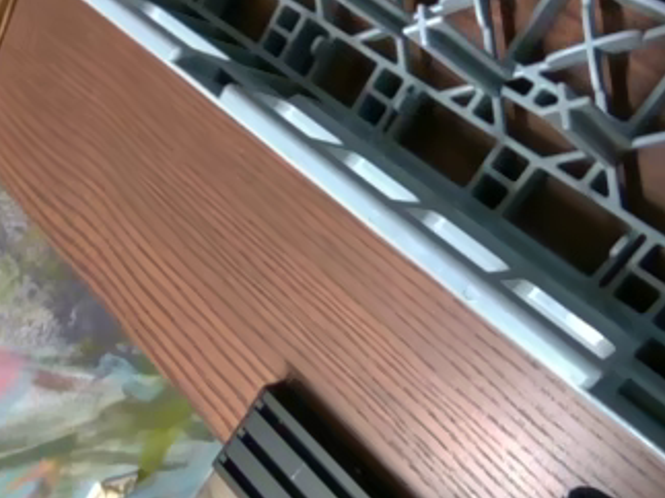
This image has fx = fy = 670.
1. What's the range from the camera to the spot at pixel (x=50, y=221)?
The camera sees the spot at pixel (x=50, y=221) at a depth of 46.1 cm.
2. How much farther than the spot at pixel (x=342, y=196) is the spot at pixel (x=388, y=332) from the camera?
How much farther the spot at pixel (x=388, y=332) is than the spot at pixel (x=342, y=196) from the camera: 10.3 cm.
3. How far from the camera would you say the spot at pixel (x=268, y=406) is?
The z-distance from the camera to the spot at pixel (x=268, y=406) is 34.0 cm.
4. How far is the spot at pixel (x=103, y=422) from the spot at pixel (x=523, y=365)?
The distance from the spot at pixel (x=103, y=422) to the spot at pixel (x=523, y=365) is 83.0 cm.
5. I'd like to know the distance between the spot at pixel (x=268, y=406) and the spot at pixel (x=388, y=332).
Taking depth into account, the spot at pixel (x=268, y=406) and the spot at pixel (x=388, y=332) are 7.3 cm apart.
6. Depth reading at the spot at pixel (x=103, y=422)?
The range from the camera to the spot at pixel (x=103, y=422) is 97.3 cm.
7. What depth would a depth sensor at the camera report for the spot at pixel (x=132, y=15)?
The distance between the lens and the spot at pixel (x=132, y=15) is 27.9 cm.
